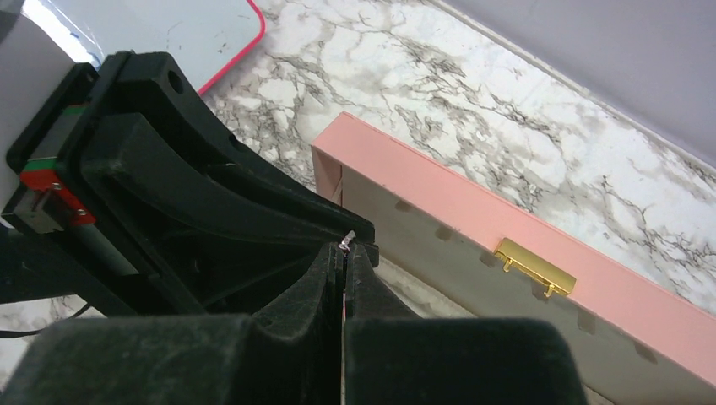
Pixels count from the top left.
What is the true 3D distance from the point at [353, 166] to the point at [514, 35] (inches)?
Answer:
about 17.0 in
Depth check: which is nearer the camera, the point at [324, 156] or the point at [208, 243]?
Answer:
the point at [208, 243]
Distance between the point at [208, 243] and the point at [567, 166] please
[inches]
Answer:
about 16.4 in
Which is at a greater distance from the camera, the point at [302, 69] or the point at [353, 166]?
Answer:
the point at [302, 69]
How far is the point at [324, 156] to the point at [302, 69] (inches)?
Answer:
about 14.0 in
Camera-to-point at [567, 166] range (inches)?
Answer:
about 16.7 in
